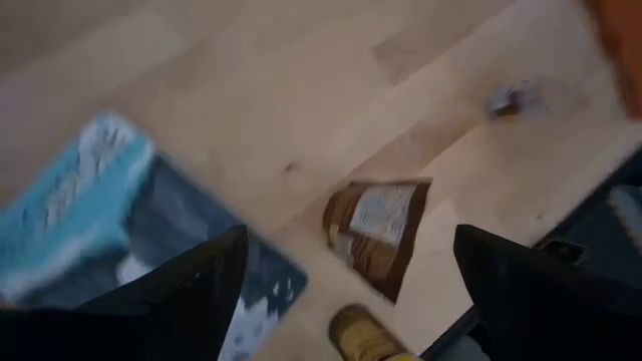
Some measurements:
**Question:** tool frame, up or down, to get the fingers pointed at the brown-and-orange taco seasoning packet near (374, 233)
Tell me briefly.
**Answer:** You'd move down.

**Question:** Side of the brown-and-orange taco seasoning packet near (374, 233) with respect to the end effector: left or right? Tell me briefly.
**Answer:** Confirmed: right.

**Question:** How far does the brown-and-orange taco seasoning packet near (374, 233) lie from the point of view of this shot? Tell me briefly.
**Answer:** Estimated at 23.7 cm.

